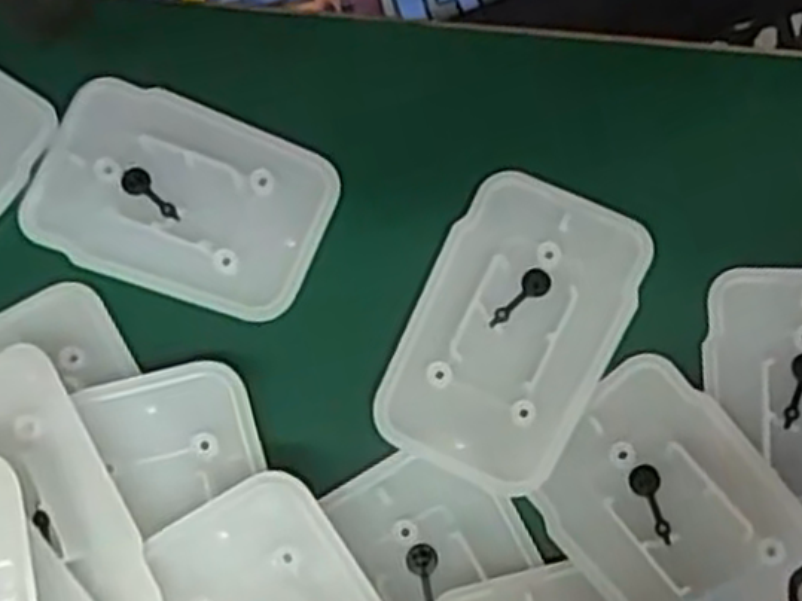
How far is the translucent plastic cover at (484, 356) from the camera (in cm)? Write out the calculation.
Edges: (577, 195), (451, 472)
Physical span ≈ 6.8 cm
Span in pixels = √((577 − 451)² + (472 − 195)²) = 304 px
Focal length ≈ 1100 px
Depth = focal length × physical span ÷ span in pixels = 1100 × 6.8 ÷ 304 = 24.6 cm
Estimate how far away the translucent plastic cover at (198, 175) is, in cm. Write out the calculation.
Edges: (48, 149), (312, 261)
Physical span ≈ 6.7 cm
Span in pixels = √((312 − 48)² + (261 − 149)²) = 287 px
Depth = focal length × physical span ÷ span in pixels = 1100 × 6.7 ÷ 287 = 25.7 cm
